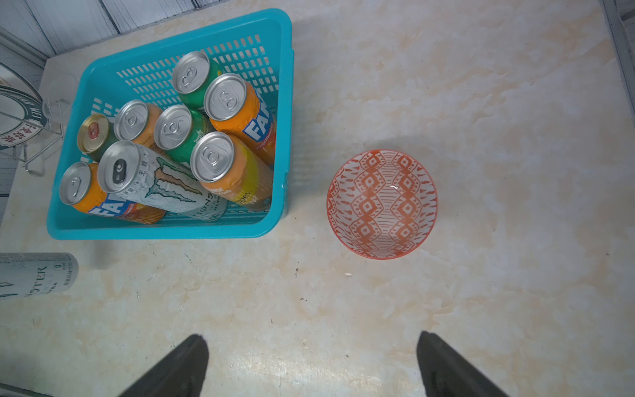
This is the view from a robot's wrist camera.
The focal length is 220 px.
For the fingers to line up with the turquoise basket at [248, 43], the hand should shift 3.6 inches to the left.
To grasp the orange patterned bowl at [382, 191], the jaws have to slide right.
Going by the hand-eye camera, the hand must shift toward the turquoise basket up.
Measured from the camera, the turquoise basket is 11.8 inches away.
